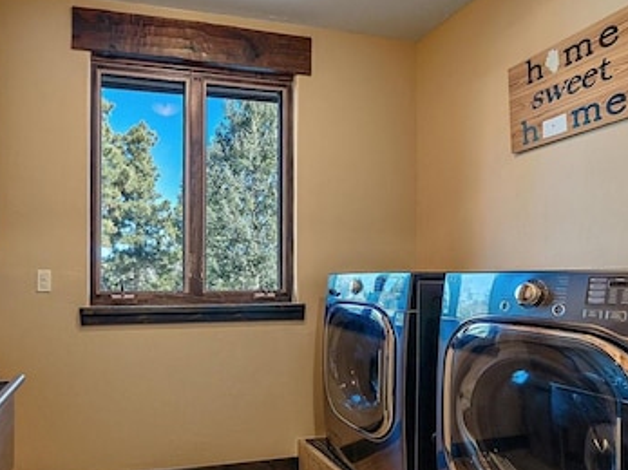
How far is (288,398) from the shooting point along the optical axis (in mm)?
2589

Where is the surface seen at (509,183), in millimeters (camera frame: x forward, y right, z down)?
(2539, 893, -225)

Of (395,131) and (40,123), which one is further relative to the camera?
(395,131)

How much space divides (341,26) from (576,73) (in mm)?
1264

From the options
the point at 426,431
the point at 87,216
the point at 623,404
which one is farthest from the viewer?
the point at 87,216

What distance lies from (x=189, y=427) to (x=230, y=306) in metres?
0.70

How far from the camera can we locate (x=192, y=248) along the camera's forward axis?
97.7 inches

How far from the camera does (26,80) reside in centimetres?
214

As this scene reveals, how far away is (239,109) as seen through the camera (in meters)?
2.76

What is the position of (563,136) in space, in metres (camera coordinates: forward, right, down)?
(2.29, 1.00, -0.39)

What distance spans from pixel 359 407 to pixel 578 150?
1.41m

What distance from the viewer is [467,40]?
285 centimetres

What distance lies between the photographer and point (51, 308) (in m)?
2.07

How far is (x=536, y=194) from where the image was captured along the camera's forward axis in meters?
2.41

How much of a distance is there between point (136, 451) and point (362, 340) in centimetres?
130

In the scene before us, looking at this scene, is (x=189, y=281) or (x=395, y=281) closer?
(x=395, y=281)

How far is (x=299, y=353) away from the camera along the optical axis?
104 inches

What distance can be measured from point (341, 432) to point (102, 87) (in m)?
2.18

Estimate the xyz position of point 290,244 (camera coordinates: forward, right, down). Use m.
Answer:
(2.75, -0.16, 0.07)

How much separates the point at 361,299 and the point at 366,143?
116 cm

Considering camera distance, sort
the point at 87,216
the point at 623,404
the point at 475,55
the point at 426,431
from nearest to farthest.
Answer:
the point at 623,404
the point at 426,431
the point at 87,216
the point at 475,55

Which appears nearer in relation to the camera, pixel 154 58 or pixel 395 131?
pixel 154 58

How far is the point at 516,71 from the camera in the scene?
2.52m
